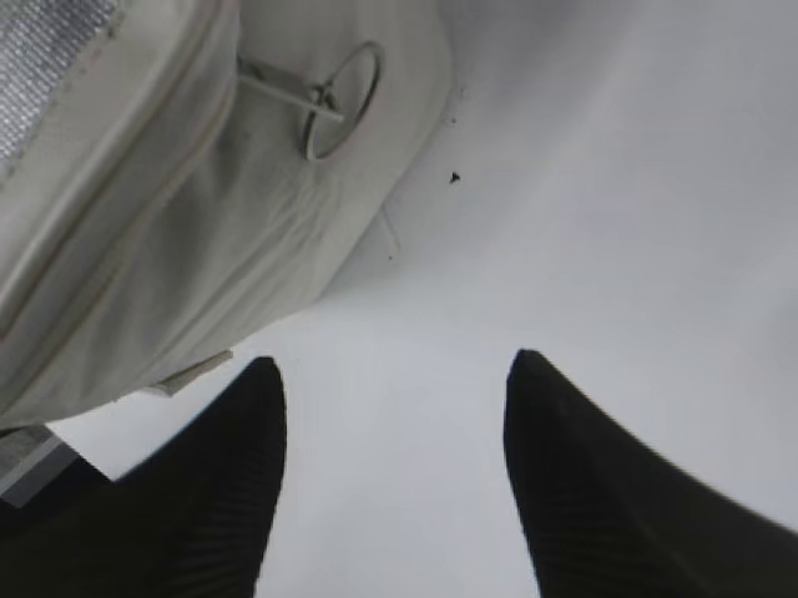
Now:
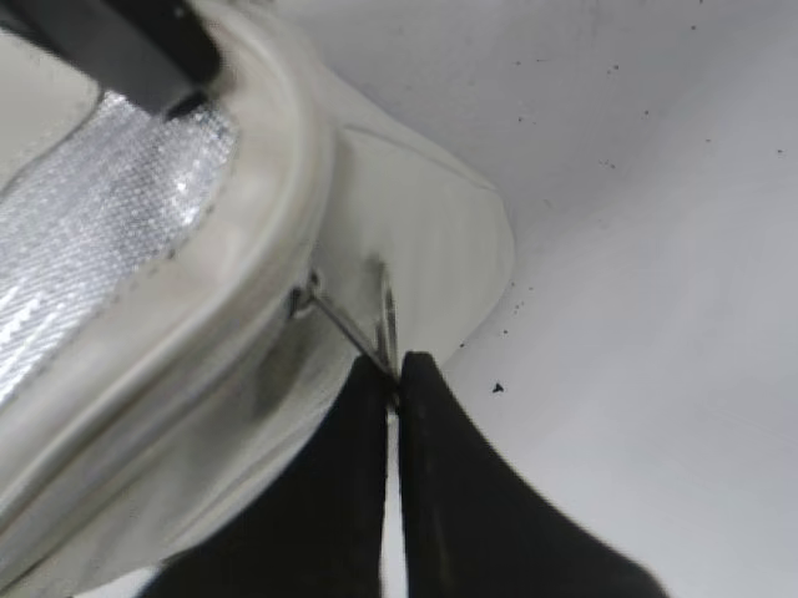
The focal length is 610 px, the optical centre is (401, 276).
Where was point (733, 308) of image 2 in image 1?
[686, 81]
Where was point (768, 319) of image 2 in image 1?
[720, 86]
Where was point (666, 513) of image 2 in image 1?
[639, 289]
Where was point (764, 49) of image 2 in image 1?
out of view
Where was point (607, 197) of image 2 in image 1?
out of view
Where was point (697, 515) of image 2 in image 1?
[667, 284]
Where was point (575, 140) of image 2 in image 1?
out of view
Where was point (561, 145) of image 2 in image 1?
out of view
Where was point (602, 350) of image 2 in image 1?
[565, 148]
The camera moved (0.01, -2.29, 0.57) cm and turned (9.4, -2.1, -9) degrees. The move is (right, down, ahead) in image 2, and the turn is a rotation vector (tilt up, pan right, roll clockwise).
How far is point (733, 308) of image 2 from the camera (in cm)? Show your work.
Match in image 1: (686, 81)
Lens distortion: small
Corrected for the turn = (686, 81) rotated by (-9.4, 2.1, 9) degrees = (723, 231)
Disparity in y = 231 - 308 = -77 px
Pixels from centre = 231 - 276 = -45 px
Depth = (focal length * move down - pixels from centre * move ahead) / disparity = (610 * (-2.29) - (-45) * 0.57) / (-77) = (-1396.9 - (-25.65)) / (-77) = -1371.25 / (-77) = 17.8 cm
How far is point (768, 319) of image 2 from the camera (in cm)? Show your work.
Match in image 1: (720, 86)
Lens distortion: small
Corrected for the turn = (720, 86) rotated by (-9.4, 2.1, 9) degrees = (757, 241)
Disparity in y = 241 - 319 = -78 px
Pixels from centre = 241 - 276 = -35 px
Depth = (focal length * move down - pixels from centre * move ahead) / disparity = (610 * (-2.29) - (-35) * 0.57) / (-78) = (-1396.9 - (-19.95)) / (-78) = -1376.95 / (-78) = 17.7 cm
